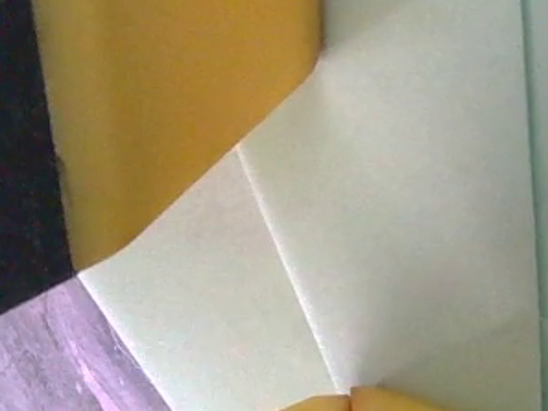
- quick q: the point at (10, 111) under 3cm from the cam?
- no
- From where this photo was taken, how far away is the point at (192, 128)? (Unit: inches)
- ~2.6in
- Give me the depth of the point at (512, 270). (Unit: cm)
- ~7.5cm
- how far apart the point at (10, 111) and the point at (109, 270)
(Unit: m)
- ~0.080m
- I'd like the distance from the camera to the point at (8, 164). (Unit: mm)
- ~56mm
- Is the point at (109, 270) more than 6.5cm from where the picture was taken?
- yes
